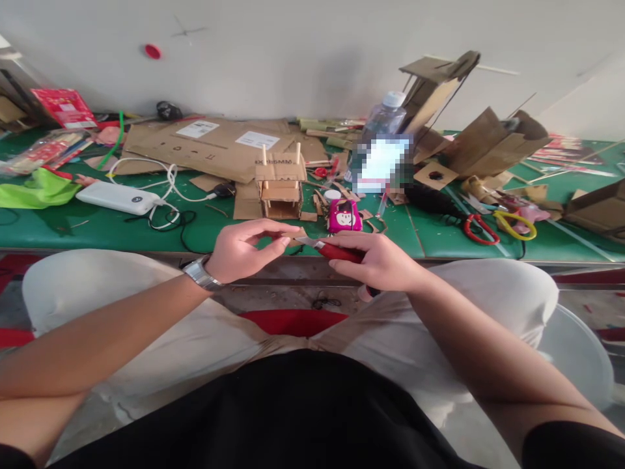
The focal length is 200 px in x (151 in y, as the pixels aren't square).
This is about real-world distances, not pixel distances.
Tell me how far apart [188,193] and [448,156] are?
73.0 cm

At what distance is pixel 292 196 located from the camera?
1.220 ft

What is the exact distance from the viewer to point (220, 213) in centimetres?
42.9

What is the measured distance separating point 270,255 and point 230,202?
268 millimetres

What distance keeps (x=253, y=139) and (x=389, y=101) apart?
14.24 inches

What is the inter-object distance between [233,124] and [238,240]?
0.579 metres

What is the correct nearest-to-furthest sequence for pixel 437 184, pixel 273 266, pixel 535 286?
pixel 535 286, pixel 437 184, pixel 273 266

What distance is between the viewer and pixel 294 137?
1.961 feet

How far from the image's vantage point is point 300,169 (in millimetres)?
322

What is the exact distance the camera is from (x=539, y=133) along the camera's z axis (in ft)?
1.545

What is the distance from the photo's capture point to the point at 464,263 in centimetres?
41.1

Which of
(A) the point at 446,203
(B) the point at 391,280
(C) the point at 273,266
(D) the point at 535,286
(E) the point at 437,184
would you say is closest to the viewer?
(B) the point at 391,280

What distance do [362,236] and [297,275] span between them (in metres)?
0.861

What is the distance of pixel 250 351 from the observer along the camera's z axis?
37.4 cm

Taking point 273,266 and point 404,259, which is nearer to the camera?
point 404,259

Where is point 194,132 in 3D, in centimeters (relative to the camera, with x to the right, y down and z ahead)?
(-33.2, -37.7, 55.0)

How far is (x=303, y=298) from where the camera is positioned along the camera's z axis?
1.024m

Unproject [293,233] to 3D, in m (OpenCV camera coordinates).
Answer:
(-0.027, -0.002, 0.279)

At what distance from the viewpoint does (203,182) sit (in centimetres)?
47.1

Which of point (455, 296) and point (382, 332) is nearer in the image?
point (455, 296)

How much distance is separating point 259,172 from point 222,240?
0.151 m

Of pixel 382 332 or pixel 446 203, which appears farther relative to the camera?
pixel 446 203

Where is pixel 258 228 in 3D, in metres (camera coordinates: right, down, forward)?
(-0.070, -0.010, 0.255)
